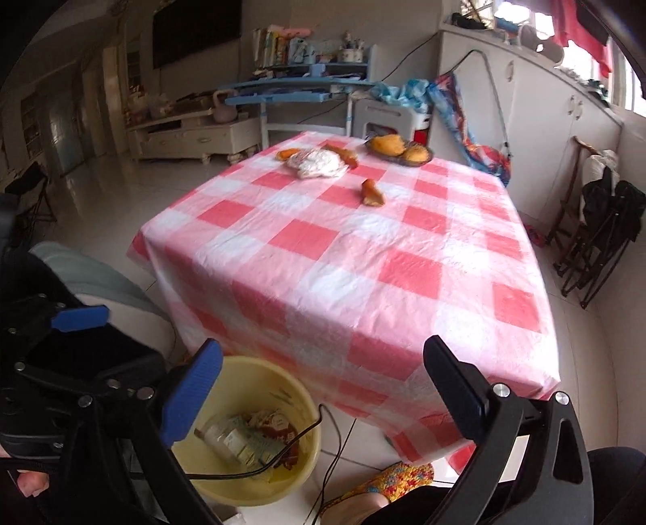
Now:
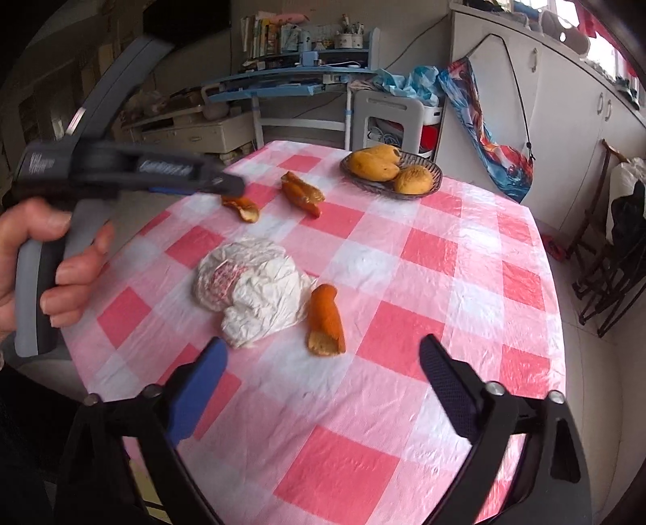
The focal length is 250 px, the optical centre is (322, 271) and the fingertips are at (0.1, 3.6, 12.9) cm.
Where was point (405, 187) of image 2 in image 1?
[410, 157]
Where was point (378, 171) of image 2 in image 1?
[392, 148]
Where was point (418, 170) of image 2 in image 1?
[418, 148]
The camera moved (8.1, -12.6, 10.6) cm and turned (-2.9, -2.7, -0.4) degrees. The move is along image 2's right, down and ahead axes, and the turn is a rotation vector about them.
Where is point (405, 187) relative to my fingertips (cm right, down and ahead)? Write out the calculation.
Same point in image 1: (410, 157)
Lens distortion: too large to triangulate
Depth: about 28.5 cm
Right of the camera: about 10.3 cm
Down from the camera: about -10.5 cm
Offset = (right, down, depth) - fingertips = (10.3, -10.5, 28.5) - (0.1, 3.6, 12.9) = (10.2, -14.1, 15.6) cm
Would the fingertips close on that exact spot? no
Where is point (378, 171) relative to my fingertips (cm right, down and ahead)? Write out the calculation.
Same point in image 1: (392, 148)
Lens distortion: too large to triangulate
Depth: about 30.4 cm
Right of the camera: about 7.3 cm
Down from the camera: about -13.2 cm
Offset = (right, down, depth) - fingertips = (7.3, -13.2, 30.4) - (0.1, 3.6, 12.9) = (7.2, -16.8, 17.5) cm
Would the fingertips close on that exact spot? no
